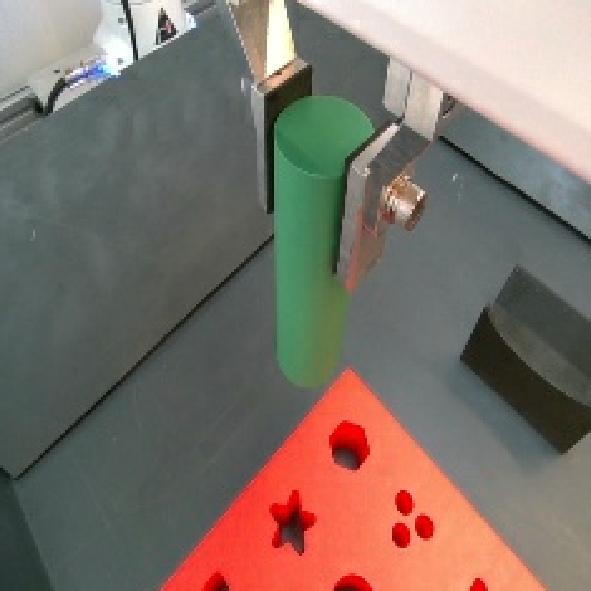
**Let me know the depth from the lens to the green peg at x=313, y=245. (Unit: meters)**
~0.140m

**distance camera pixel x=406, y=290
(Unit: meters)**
~0.478m

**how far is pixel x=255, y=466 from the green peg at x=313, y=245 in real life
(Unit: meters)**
~0.284m

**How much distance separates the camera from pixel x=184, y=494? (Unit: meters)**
~0.372m

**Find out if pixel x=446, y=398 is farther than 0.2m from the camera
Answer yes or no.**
yes

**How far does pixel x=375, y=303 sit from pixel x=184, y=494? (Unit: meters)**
~0.262m

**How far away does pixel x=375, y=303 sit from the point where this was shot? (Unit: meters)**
~0.471m

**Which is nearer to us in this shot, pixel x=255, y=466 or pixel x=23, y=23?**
pixel x=255, y=466

